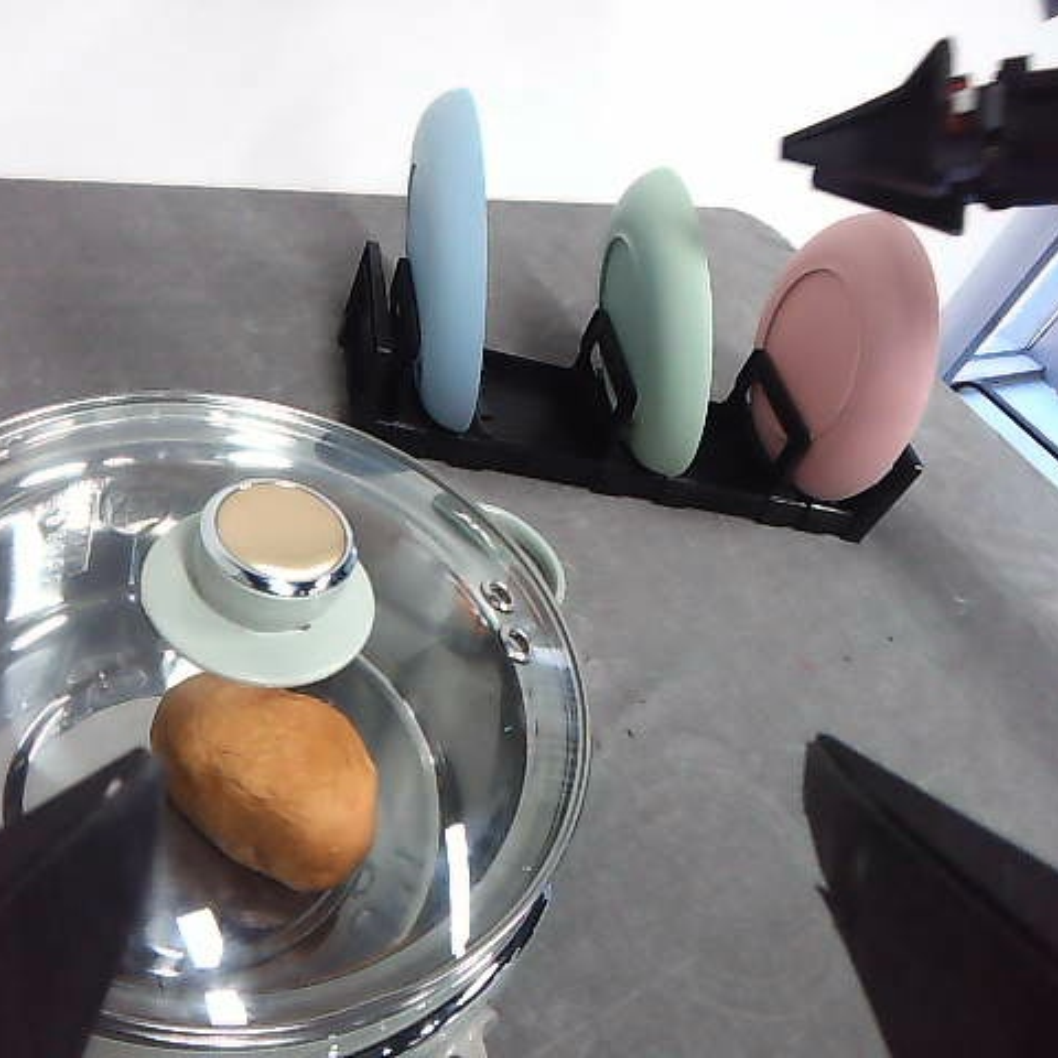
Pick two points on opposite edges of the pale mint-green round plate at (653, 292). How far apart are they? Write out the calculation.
Physical size ≈ 19.4 cm
Opposite edges: (645, 174), (668, 475)
Apparent size = √((668 − 645)² + (475 − 174)²) = 302 px
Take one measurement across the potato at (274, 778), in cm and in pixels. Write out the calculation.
Physical size ≈ 8.8 cm
Opposite edges: (154, 718), (373, 828)
Apparent size = √((373 − 154)² + (828 − 718)²) = 245 px
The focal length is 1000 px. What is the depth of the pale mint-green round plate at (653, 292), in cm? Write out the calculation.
Depth = focal length × physical size ÷ apparent size = 1000 × 19.4 ÷ 302 = 64.2 cm
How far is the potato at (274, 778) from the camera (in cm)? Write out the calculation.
Depth = focal length × physical size ÷ apparent size = 1000 × 8.8 ÷ 245 = 35.9 cm
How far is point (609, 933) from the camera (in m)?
0.46
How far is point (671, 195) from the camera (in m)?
0.62
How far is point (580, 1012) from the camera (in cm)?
43.2
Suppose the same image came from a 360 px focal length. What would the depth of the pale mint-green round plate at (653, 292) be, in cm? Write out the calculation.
Depth = focal length × physical size ÷ apparent size = 360 × 19.4 ÷ 302 = 23.1 cm
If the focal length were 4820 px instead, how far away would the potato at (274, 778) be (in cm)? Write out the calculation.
Depth = focal length × physical size ÷ apparent size = 4820 × 8.8 ÷ 245 = 173.1 cm
